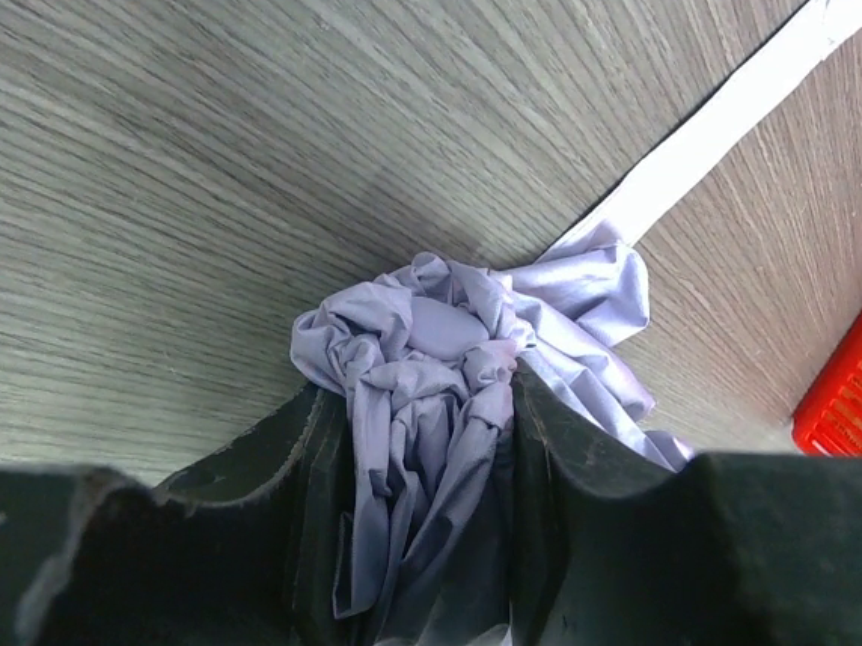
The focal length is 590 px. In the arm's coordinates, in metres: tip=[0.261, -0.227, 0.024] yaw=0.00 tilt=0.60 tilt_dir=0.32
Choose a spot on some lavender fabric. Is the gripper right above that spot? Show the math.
Lavender fabric: at (419, 344)
Spot straight below the gripper: (399, 331)
Error right in the image ≈ -0.009 m (as if seen from straight overhead; perspective puts the point's pixel right of the landing spot)
Error up in the image ≈ 0.023 m (as if seen from straight overhead; perspective puts the point's pixel below the landing spot)
Image right, in the arm's axes = (cos(yaw), sin(yaw)) = (cos(0.00), sin(0.00)) = (1.000, 0.000)
Image up, in the arm's axes = (-sin(yaw), cos(yaw)) = (0.000, 1.000)
Move = error right × image right + error up × image up = -0.009 × (1.000, 0.000) + 0.023 × (0.000, 1.000) = (-0.009, 0.023) m
Goal = tip + move = (0.261, -0.227) + (-0.009, 0.023) = (0.252, -0.204) m
Distance to move = √((-0.009)² + 0.023²) = 0.025 m
Lined up (within 0.02 m)? 0.025 ≥ 0.02, so no
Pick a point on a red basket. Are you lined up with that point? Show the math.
Red basket: at (861, 410)
Spot straight below the gripper: (399, 331)
Error right in the image ≈ 0.369 m
Error up in the image ≈ -0.238 m
Image right, in the arm's axes = (cos(yaw), sin(yaw)) = (cos(0.00), sin(0.00)) = (1.000, 0.000)
Image up, in the arm's axes = (-sin(yaw), cos(yaw)) = (0.000, 1.000)
Move = error right × image right + error up × image up = 0.369 × (1.000, 0.000) + (-0.238) × (0.000, 1.000) = (0.369, -0.238) m
Goal = tip + move = (0.261, -0.227) + (0.369, -0.238) = (0.630, -0.465) m
Distance to move = √(0.369² + (-0.238)²) = 0.439 m
Lined up (within 0.02 m)? 0.439 ≥ 0.02, so no
